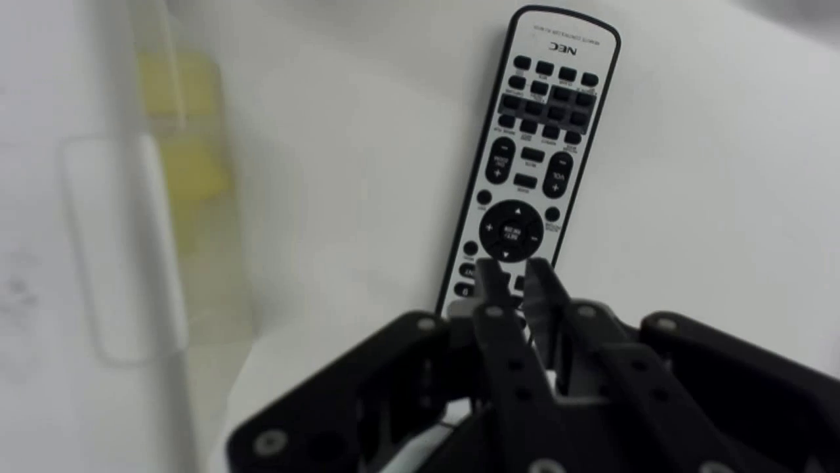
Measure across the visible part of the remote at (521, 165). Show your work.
True size ≈ 5.1 cm
Opposite edges: (477, 154), (579, 180)
Size in the image = √((579 − 477)² + (180 − 154)²) = 105 px
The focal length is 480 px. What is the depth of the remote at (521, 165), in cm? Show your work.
Depth = focal length × true size ÷ size in the image = 480 × 5.1 ÷ 105 = 23.3 cm
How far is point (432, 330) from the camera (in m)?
0.117
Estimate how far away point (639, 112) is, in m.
0.241
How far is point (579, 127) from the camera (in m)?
0.225
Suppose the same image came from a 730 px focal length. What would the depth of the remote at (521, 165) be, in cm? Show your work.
Depth = focal length × true size ÷ size in the image = 730 × 5.1 ÷ 105 = 35.5 cm
